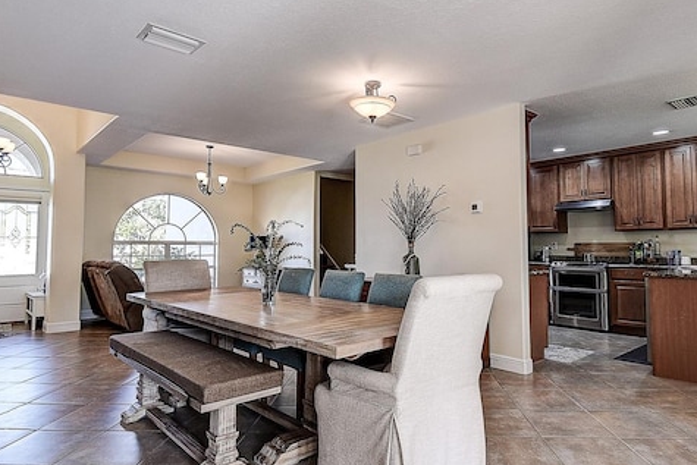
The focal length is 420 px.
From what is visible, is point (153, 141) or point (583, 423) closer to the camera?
point (583, 423)

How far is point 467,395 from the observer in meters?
1.85

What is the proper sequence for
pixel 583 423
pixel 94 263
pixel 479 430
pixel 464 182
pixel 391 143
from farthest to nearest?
1. pixel 94 263
2. pixel 391 143
3. pixel 464 182
4. pixel 583 423
5. pixel 479 430

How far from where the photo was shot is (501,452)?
2.19 meters

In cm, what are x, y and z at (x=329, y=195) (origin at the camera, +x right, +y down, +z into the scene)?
(-38, -75, 878)

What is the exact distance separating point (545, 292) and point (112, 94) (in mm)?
4282

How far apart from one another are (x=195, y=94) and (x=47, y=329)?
4037 mm

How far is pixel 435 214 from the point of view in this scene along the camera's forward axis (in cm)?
440

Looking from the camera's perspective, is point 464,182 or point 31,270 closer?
point 464,182

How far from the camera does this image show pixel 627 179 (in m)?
5.54

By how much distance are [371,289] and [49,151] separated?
5276 mm

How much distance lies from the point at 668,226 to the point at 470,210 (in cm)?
304

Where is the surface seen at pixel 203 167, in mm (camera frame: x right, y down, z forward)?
(-2677, -1188, 7991)

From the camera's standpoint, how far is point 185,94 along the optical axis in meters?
3.64

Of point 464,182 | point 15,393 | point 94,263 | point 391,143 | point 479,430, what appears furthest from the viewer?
point 94,263

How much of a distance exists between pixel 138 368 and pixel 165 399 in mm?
728

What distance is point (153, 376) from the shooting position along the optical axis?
2248 mm

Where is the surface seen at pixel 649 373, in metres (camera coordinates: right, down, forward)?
(2.62, 1.23, 3.51)

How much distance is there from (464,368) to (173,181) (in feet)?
24.0

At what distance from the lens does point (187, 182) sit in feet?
26.5

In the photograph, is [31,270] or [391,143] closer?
[391,143]

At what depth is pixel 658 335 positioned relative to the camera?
11.2ft

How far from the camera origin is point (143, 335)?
9.06ft
